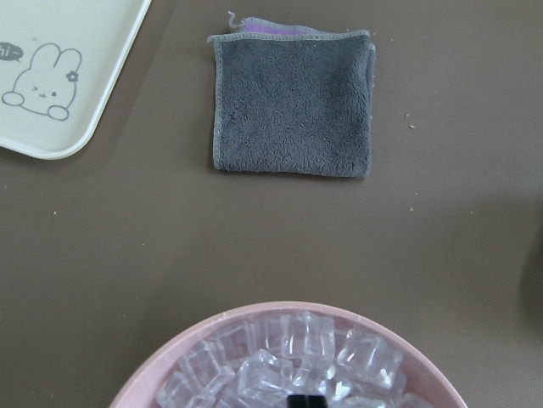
Query: Give me the depth of pixel x=129, y=237.
Result: 30.5 centimetres.
Query: camera to pixel x=183, y=32 distance pls
Result: 33.9 centimetres.
Query: Who's farther from the camera here, pixel x=505, y=31 or pixel x=468, y=337?
Result: Pixel x=505, y=31.
Query: Pixel x=115, y=284 from pixel x=81, y=30, distance?
Result: 22.0 centimetres.
